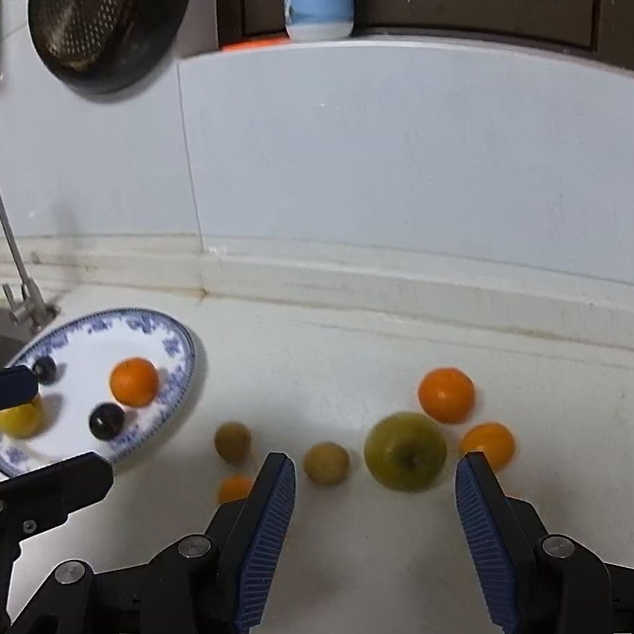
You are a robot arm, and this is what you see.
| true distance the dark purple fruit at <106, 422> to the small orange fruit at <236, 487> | 12.1 centimeters |
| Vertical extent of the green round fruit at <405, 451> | 4.6 centimeters |
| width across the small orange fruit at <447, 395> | 3.9 centimeters |
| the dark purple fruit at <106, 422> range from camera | 26.9 centimeters |
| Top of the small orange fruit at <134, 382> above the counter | 3.5 centimeters |
